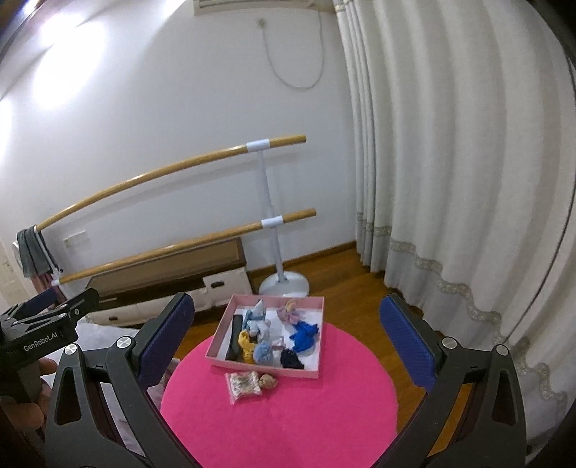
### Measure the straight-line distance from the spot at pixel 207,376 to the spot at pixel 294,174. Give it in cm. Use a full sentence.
The actual distance between the spot at pixel 207,376 and the spot at pixel 294,174 is close to 140.2 centimetres.

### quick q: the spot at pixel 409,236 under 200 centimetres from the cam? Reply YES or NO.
YES

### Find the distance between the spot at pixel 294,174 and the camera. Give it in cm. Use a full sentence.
In camera coordinates, the spot at pixel 294,174 has a depth of 158.3 centimetres.

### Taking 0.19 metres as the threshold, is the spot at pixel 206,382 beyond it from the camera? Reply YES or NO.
YES

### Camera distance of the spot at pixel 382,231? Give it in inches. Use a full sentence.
From the viewpoint of this photo, the spot at pixel 382,231 is 57.3 inches away.

